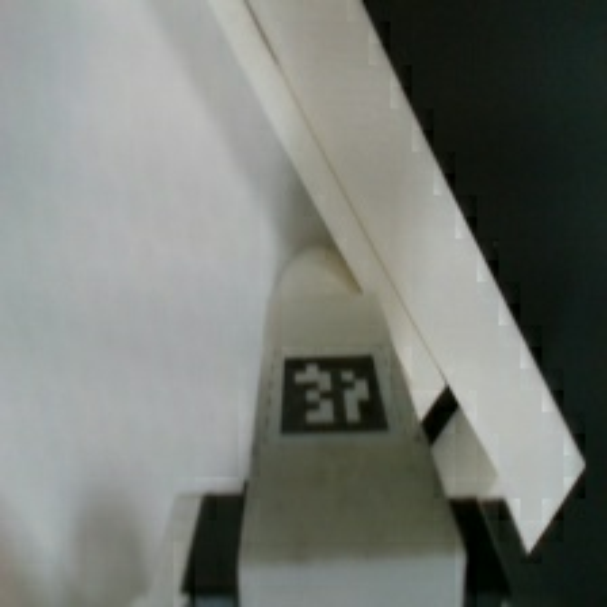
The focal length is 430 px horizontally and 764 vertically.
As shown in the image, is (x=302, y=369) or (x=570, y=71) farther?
(x=570, y=71)

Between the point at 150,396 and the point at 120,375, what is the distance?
11mm

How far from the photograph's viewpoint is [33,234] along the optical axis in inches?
5.48

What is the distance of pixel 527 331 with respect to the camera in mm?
154

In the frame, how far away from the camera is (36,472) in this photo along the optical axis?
6.06 inches

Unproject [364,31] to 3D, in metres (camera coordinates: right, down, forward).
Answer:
(0.014, -0.037, 0.106)

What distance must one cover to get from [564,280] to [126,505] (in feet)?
0.537

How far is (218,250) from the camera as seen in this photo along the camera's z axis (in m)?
0.142

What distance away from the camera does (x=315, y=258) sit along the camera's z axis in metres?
0.139

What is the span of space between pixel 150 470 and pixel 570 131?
15.9 cm

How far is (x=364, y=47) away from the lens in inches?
4.20

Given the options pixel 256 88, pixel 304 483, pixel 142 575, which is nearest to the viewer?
pixel 304 483

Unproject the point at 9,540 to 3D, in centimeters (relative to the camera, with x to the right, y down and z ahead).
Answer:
(-11.1, 5.0, 15.8)

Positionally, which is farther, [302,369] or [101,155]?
[101,155]

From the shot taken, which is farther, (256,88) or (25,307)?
(25,307)

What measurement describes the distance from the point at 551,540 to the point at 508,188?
84mm

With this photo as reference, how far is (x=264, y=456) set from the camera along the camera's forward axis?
70 mm

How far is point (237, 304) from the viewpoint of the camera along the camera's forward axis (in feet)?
0.478

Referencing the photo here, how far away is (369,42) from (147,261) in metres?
0.082

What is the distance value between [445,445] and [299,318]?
3.03 inches

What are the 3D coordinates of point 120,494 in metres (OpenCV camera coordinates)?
(-0.068, 0.040, 0.156)

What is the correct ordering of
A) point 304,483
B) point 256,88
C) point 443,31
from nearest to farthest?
point 304,483 < point 256,88 < point 443,31

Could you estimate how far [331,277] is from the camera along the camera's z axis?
0.132 m
